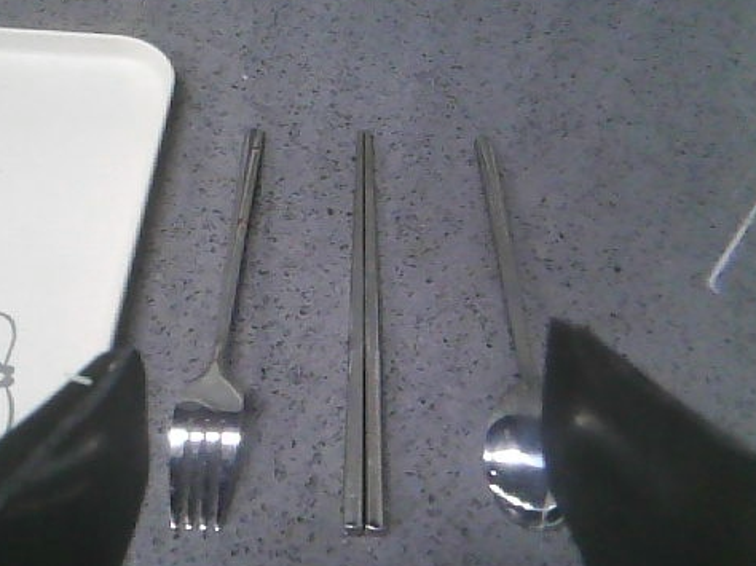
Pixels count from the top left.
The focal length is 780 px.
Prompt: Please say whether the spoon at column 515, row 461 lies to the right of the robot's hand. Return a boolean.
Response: true

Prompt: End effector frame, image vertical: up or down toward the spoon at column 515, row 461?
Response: down

